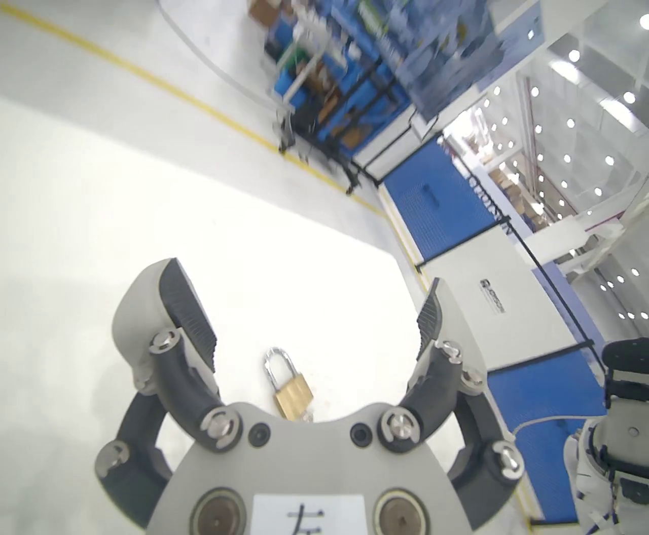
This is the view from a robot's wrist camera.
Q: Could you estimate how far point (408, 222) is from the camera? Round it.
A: Close to 352 cm.
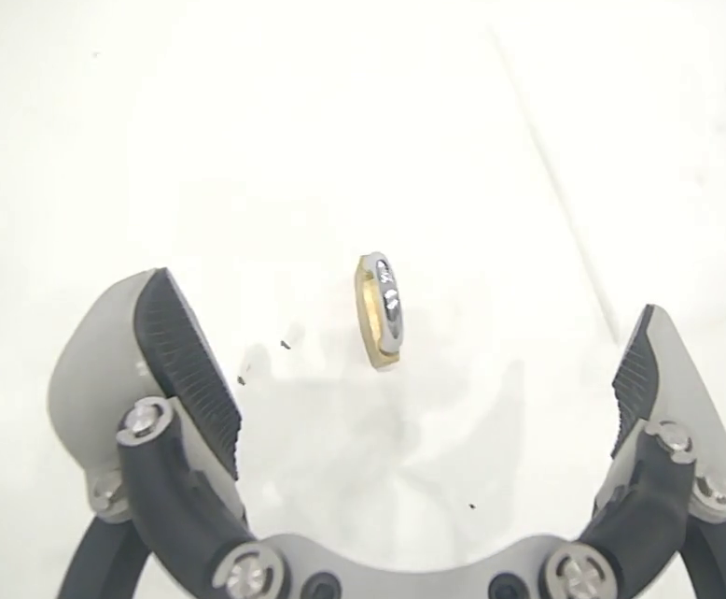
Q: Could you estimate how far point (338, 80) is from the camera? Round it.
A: Close to 23 cm.
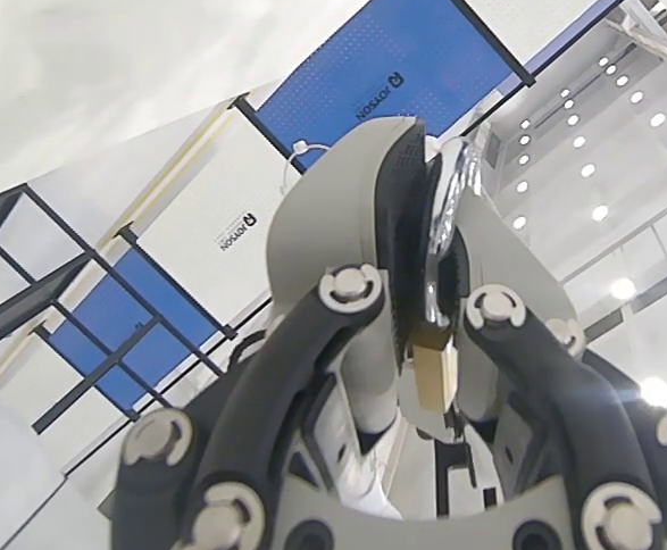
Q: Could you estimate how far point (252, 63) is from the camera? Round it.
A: Close to 50 cm.
